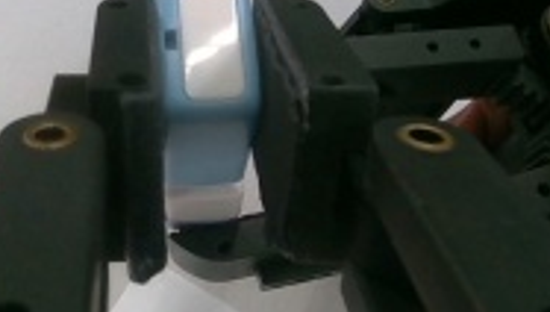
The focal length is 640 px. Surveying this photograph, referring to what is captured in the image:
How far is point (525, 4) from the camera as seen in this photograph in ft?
0.555

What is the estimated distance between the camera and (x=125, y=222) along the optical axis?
86 mm

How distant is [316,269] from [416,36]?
6.1cm

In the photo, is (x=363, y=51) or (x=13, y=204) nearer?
(x=13, y=204)

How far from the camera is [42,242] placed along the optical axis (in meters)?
0.059

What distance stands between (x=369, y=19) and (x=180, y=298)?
4.48 inches

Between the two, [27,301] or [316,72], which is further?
[316,72]

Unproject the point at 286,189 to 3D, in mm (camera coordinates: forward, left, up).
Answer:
(91, -1, -5)

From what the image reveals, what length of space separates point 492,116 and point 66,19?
7.59 inches

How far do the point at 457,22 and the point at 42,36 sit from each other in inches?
7.24

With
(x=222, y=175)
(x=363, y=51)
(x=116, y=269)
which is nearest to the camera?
(x=222, y=175)

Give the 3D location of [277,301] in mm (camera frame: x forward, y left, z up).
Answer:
(237, 0, -52)

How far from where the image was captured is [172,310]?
216 mm

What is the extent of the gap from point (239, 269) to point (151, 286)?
8.8 centimetres

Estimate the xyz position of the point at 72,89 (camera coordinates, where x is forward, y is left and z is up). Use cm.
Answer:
(9.0, 3.0, 1.0)

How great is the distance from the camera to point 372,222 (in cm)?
8.4

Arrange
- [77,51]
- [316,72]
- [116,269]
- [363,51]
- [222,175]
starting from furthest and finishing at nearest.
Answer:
[77,51], [116,269], [363,51], [222,175], [316,72]

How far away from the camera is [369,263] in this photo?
87mm

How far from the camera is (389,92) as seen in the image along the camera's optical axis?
0.168m

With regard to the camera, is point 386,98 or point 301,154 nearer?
point 301,154

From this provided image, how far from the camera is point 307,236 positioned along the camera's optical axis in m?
0.094

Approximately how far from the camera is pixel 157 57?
91mm
